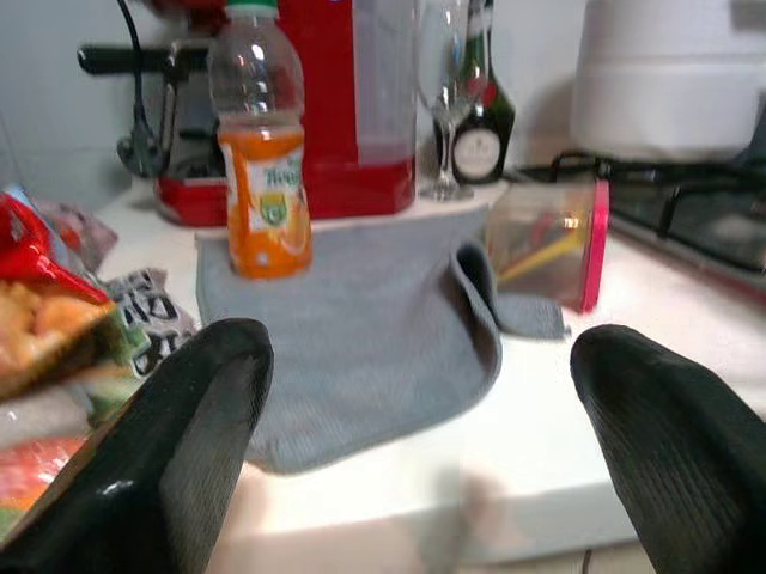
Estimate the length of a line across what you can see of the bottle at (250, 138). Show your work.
True size ≈ 5.2 cm
Edges: (219, 142), (303, 134)
Apparent size = √((303 - 219)² + (142 - 134)²) = 84 px
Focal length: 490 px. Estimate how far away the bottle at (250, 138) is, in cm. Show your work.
Distance from the camera = focal length · true size / apparent size = 490 · 5.2 / 84 = 30.3 cm
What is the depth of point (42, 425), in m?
0.160
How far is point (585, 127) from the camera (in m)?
0.529
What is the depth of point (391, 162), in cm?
47.1
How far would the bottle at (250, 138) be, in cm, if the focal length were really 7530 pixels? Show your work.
Distance from the camera = focal length · true size / apparent size = 7530 · 5.2 / 84 = 466.1 cm
